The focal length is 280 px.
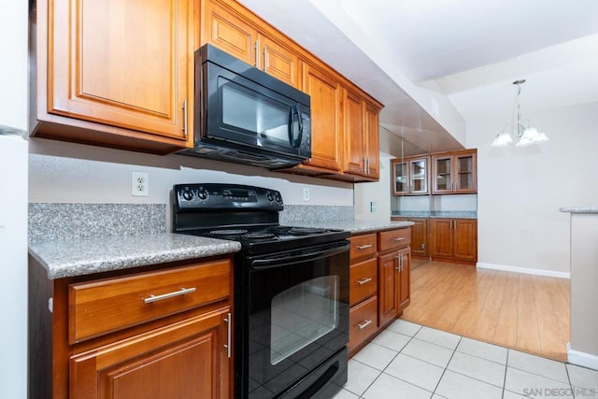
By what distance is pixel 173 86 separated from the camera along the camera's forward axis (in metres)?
1.22

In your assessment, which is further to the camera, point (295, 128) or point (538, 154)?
point (538, 154)

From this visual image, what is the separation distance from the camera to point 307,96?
1.78m

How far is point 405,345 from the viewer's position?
6.84 feet

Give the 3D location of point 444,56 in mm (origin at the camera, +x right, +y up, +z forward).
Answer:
(1141, 1123, 2236)

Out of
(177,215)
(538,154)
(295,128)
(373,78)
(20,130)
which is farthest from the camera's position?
(538,154)

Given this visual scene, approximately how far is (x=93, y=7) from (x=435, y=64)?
2.32 m

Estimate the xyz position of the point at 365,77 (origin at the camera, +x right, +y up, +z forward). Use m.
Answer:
(0.51, 0.94, 2.18)

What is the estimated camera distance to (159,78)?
117cm

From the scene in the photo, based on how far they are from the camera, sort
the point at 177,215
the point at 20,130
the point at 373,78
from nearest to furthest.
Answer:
1. the point at 20,130
2. the point at 177,215
3. the point at 373,78

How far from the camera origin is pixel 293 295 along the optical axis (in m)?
1.27

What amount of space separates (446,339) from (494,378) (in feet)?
1.61

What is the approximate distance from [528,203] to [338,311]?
4.30m

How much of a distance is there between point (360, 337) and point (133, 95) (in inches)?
72.6

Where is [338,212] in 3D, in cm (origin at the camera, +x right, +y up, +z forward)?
(37, -12, 267)

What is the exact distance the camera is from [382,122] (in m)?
3.48

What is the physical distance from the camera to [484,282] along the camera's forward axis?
3777 mm

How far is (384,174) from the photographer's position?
4934 millimetres

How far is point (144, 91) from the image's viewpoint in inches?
44.6

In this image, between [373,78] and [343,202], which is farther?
[343,202]

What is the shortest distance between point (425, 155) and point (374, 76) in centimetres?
349

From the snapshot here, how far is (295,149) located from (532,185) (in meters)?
4.36

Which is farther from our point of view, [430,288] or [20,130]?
[430,288]
